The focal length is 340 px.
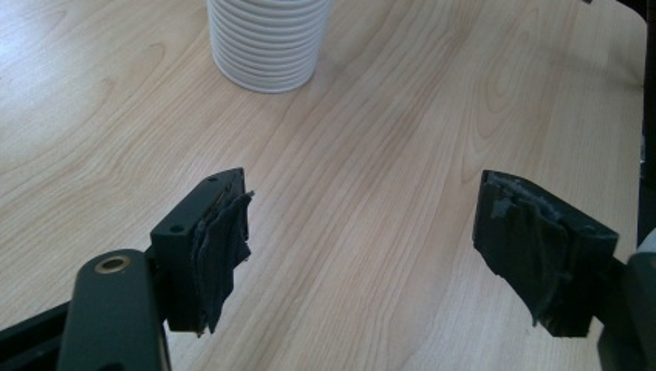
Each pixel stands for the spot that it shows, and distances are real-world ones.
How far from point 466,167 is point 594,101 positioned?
0.544 ft

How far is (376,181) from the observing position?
0.690 ft

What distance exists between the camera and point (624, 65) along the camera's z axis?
32.8 cm

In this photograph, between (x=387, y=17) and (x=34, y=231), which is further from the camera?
(x=387, y=17)

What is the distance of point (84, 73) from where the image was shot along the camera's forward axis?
203 mm

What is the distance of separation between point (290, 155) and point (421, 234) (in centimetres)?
9.2

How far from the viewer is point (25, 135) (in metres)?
0.18

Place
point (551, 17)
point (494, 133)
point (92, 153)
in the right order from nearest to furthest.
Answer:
point (92, 153) → point (494, 133) → point (551, 17)

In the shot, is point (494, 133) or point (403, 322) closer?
point (403, 322)

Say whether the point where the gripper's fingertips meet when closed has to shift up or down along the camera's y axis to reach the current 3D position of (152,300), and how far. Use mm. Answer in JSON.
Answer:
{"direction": "down", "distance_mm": 19}

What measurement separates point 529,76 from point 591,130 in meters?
0.07

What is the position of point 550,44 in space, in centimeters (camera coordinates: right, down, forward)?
(21.3, -13.6, 31.9)

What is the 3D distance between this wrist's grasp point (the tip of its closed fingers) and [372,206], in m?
0.09

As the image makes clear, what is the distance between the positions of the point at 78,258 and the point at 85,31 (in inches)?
6.03

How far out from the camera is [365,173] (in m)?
0.21

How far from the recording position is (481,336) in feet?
0.59

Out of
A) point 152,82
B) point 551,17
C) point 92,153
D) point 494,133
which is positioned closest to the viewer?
point 92,153

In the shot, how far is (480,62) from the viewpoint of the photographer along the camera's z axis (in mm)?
285

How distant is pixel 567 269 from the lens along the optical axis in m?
0.06

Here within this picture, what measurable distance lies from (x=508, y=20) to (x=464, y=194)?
8.34 inches

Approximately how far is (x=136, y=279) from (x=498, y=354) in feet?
0.61

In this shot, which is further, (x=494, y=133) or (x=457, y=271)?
(x=494, y=133)

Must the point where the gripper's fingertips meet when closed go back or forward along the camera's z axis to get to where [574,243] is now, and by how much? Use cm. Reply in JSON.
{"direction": "back", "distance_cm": 5.5}

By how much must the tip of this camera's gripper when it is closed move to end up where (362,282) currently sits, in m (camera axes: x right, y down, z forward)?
(0.009, 0.050, 0.068)

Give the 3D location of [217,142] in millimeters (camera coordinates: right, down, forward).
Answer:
(-66, -25, 200)

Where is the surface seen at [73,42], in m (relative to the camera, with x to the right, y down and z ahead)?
(-0.162, -0.091, 0.212)

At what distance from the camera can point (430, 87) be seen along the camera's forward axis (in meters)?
0.26
